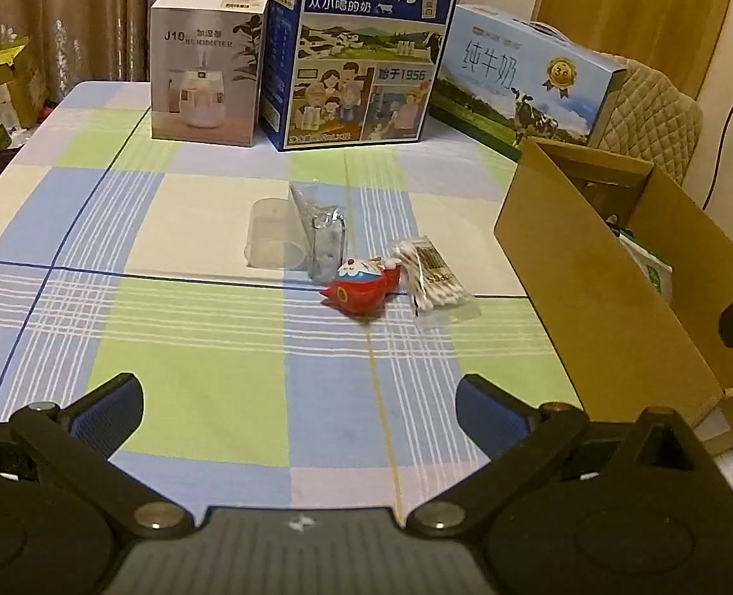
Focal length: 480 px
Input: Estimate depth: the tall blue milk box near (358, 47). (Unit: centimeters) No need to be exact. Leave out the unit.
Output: 54
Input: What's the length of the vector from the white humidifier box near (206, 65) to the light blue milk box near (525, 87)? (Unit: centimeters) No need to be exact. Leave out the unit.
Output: 46
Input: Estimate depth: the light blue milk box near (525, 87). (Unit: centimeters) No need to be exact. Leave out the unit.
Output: 65
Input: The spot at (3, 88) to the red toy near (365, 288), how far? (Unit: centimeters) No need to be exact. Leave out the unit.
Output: 102
